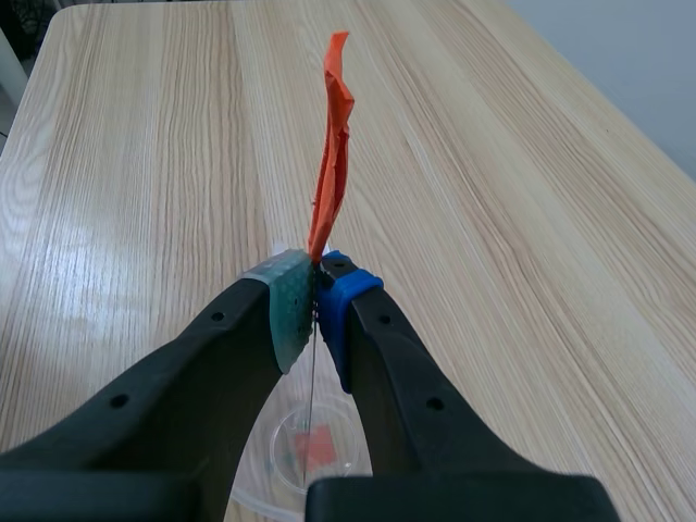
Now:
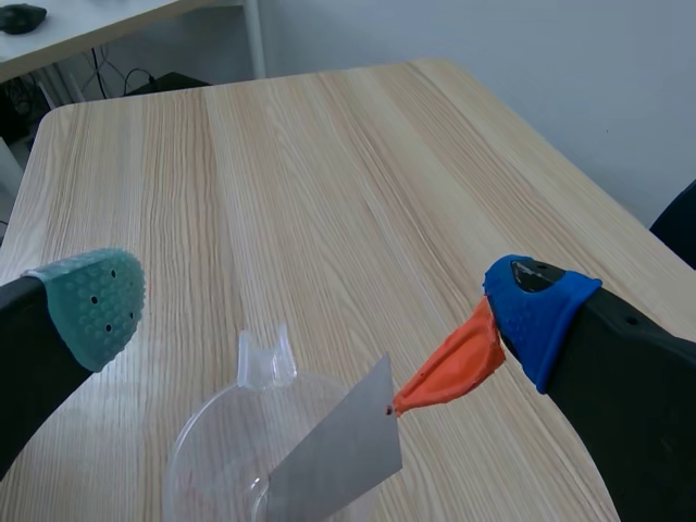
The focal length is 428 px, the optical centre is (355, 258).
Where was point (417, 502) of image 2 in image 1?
hidden
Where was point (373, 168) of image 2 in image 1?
[412, 100]
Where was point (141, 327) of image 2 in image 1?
[156, 241]
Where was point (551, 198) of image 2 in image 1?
[603, 150]
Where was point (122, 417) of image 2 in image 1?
[132, 331]
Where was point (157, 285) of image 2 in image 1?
[174, 199]
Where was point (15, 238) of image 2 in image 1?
[20, 137]
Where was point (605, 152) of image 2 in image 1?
[648, 119]
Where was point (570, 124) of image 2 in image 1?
[615, 85]
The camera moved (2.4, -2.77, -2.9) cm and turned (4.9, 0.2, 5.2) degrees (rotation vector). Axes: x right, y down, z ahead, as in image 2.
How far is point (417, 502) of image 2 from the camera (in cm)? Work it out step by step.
Match in image 1: hidden, so can't triangulate
Depth ≈ 25.5 cm
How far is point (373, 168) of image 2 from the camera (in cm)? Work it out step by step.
Match in image 1: (412, 100)
Lens distortion: small
With the camera's turn undone = (412, 100) rotated by (-4.9, -0.2, -5.2) degrees = (396, 136)
Shift in y = 136 - 168 = -32 px
Pixels from centre = 136 - 258 = -122 px
Depth = (focal length × move down - pixels from centre × move ahead) / shift = (428 × (-2.77) - (-122) × (-2.9)) / (-32) = (-1185.56 - 353.8) / (-32) = -1539.36 / (-32) = 48.1 cm
